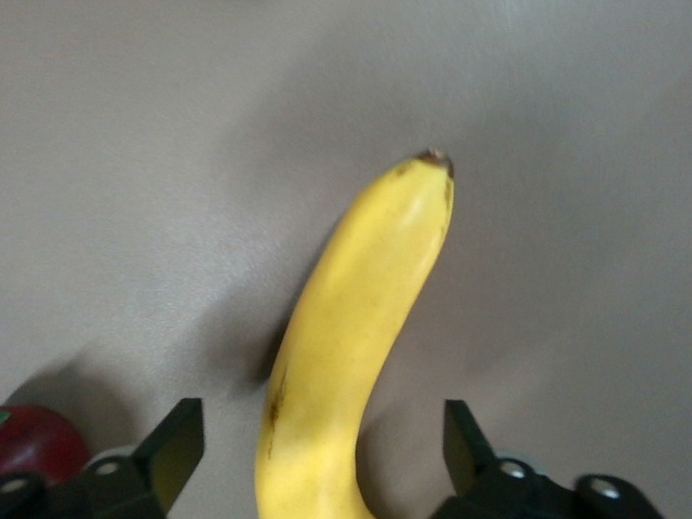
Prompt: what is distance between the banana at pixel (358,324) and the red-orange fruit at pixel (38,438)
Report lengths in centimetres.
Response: 11.6 centimetres

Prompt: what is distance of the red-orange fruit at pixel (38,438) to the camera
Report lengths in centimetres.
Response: 14.2 centimetres

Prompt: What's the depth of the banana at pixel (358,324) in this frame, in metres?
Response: 0.141 metres

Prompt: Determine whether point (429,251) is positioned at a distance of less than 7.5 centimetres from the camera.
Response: no

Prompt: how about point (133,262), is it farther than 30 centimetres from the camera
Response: no

